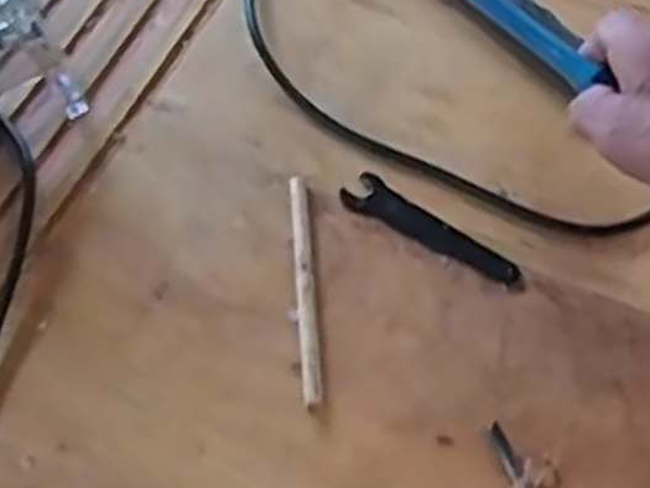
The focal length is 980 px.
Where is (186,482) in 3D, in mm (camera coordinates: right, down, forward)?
(-70, 121, 498)

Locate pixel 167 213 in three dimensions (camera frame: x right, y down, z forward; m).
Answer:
(-0.093, -0.018, 0.584)

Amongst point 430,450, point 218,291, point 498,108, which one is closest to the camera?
point 430,450

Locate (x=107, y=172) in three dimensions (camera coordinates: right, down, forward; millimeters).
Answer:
(-132, -43, 599)

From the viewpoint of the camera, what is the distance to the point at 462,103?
0.624 metres

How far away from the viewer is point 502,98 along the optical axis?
623 mm

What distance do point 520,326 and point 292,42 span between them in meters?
0.246

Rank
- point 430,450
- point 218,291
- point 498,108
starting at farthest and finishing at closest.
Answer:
point 498,108
point 218,291
point 430,450

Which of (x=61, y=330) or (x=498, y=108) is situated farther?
(x=498, y=108)

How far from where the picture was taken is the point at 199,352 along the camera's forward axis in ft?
1.752

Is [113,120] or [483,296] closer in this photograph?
[483,296]

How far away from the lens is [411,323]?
0.543 m

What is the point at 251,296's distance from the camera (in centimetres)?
55.6

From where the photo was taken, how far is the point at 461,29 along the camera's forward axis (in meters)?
0.656

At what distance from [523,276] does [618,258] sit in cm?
5.8

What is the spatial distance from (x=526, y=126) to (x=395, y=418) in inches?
8.32

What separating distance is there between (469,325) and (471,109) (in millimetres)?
151

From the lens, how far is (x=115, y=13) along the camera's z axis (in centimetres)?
67.1

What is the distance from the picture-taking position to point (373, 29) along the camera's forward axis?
0.662 m

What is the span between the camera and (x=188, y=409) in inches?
20.33

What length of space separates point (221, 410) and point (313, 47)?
0.259m

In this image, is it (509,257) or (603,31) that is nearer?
(603,31)

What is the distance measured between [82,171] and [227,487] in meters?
0.218
